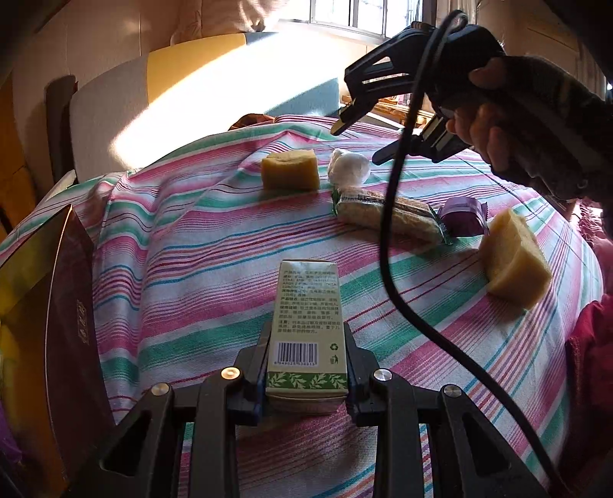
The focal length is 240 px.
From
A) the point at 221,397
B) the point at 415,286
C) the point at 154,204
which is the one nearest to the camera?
the point at 221,397

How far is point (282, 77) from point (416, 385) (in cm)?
97.9

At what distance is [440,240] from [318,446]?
0.180 metres

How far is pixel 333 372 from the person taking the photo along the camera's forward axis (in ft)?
0.262

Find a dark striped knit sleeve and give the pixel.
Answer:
(551, 100)

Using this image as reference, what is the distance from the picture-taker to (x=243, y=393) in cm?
7.1

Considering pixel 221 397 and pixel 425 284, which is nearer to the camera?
pixel 221 397

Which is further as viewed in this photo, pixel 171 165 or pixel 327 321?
pixel 171 165

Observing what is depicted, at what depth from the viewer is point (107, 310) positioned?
4.82 inches

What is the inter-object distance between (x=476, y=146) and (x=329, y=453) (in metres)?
0.207

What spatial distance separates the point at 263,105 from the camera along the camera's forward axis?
71.7cm

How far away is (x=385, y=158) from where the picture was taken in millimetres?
223

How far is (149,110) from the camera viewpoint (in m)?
0.559

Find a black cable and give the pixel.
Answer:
[387, 230]

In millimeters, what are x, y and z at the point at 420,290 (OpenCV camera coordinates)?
(81, 16, 152)

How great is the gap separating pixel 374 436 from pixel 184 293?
0.137 meters

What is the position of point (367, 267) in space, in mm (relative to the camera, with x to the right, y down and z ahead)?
(45, 0, 165)

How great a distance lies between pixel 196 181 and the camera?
0.252m

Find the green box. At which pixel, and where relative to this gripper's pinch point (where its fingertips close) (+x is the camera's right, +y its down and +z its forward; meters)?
[308, 318], offset (0.002, -0.014, -0.032)

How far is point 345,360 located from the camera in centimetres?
8.3
